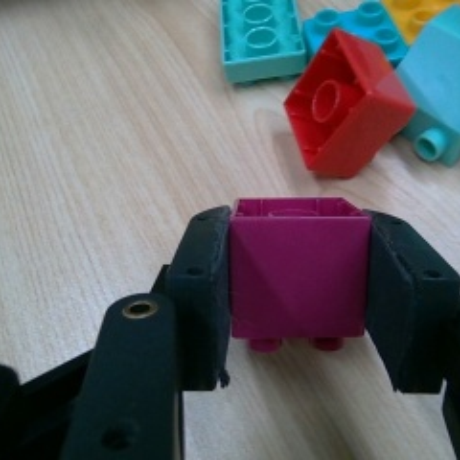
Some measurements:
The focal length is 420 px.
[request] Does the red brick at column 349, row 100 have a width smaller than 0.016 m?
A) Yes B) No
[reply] B)
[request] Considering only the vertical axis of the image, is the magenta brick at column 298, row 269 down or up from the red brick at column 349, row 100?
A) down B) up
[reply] A)
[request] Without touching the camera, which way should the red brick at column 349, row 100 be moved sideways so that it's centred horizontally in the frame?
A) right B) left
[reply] B)
